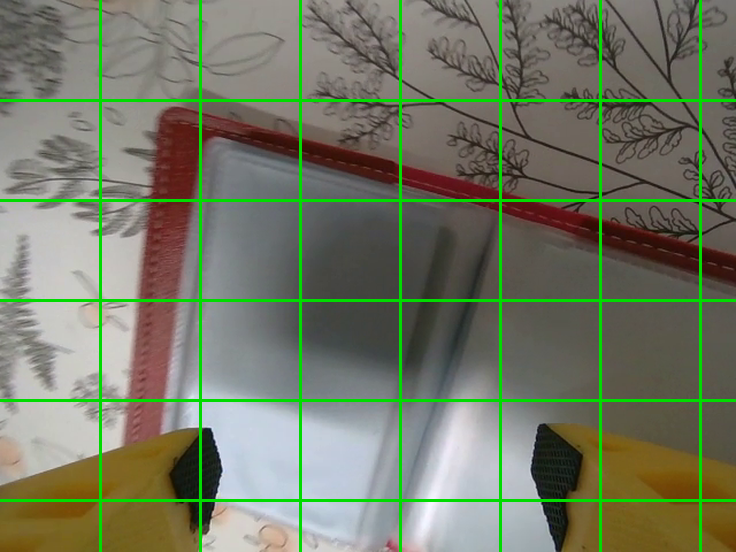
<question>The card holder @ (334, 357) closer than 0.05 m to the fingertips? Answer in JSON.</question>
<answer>{"answer": true}</answer>
